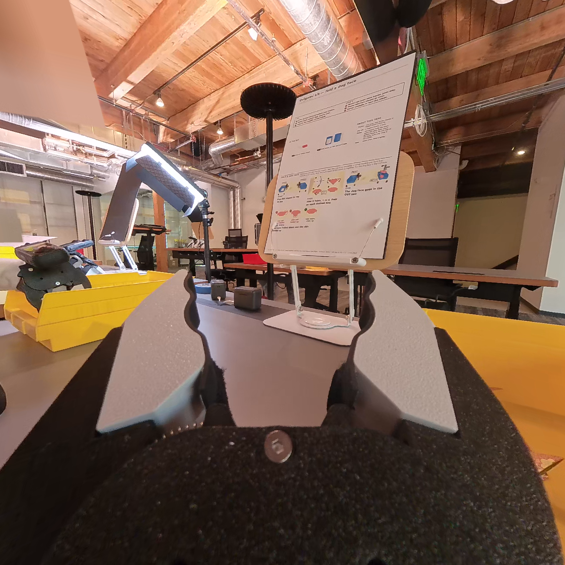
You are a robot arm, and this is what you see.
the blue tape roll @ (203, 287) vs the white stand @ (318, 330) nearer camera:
the white stand
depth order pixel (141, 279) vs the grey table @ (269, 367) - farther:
pixel (141, 279)
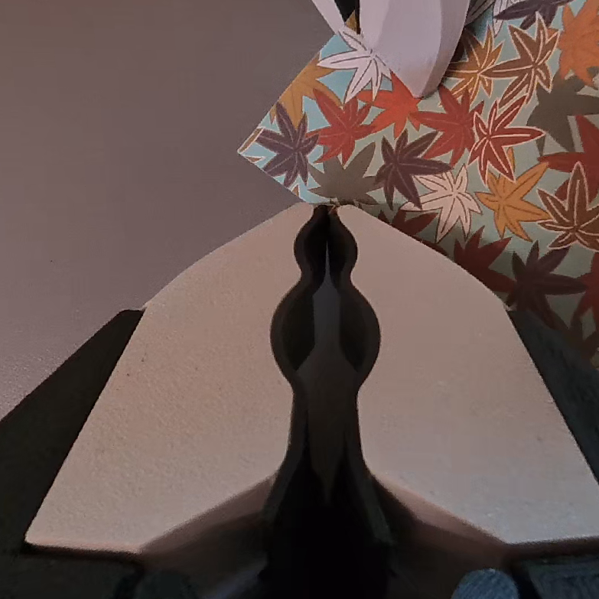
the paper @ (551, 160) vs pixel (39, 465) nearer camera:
pixel (39, 465)
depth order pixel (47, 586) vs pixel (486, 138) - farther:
pixel (486, 138)
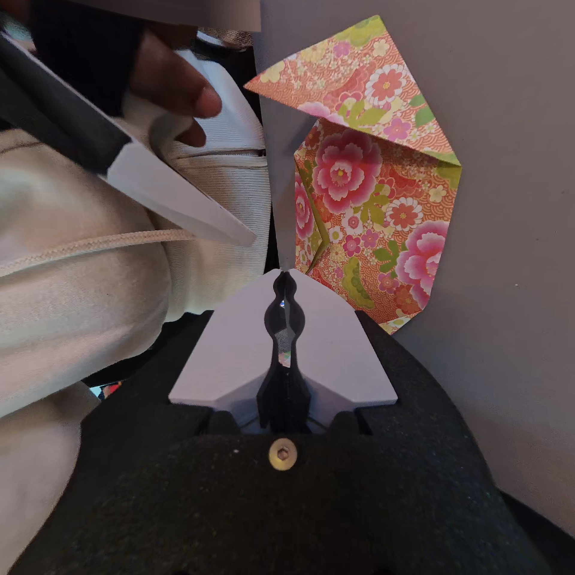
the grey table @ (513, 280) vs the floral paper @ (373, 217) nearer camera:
the grey table
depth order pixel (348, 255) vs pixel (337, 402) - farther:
pixel (348, 255)
